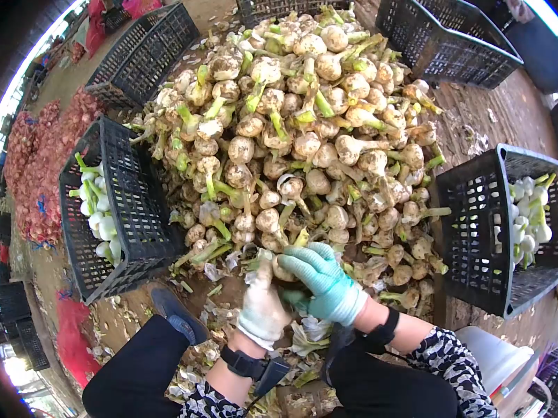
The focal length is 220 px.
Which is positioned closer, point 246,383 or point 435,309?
point 246,383

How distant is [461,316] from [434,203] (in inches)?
12.87

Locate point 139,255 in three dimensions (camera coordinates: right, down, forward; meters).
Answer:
(-0.283, 0.089, 0.357)

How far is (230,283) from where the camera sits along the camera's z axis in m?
0.527

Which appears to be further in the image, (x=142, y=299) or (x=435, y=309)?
(x=142, y=299)

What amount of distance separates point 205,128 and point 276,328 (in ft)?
1.132

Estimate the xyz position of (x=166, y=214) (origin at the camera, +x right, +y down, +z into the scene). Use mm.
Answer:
(-327, 14, 562)

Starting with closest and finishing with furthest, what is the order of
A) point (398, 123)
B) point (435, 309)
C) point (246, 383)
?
point (246, 383) < point (398, 123) < point (435, 309)

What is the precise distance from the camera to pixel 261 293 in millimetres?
287

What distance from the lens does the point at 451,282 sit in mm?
355

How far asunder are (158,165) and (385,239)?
669 mm

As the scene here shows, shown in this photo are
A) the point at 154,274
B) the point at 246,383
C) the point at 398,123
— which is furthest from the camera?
the point at 154,274

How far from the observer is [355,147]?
371mm

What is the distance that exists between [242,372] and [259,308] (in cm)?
10.6

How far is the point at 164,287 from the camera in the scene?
0.536 metres

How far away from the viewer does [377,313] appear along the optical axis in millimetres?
263

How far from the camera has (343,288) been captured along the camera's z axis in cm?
27.8

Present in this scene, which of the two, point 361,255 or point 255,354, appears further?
point 361,255

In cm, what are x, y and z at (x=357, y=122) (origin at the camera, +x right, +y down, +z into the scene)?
(14.9, -16.9, 37.2)

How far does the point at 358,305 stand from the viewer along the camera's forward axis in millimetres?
273

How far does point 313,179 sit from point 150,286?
55.6 cm

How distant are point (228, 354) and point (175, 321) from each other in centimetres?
30.2

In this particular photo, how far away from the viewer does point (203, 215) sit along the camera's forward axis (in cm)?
49.4
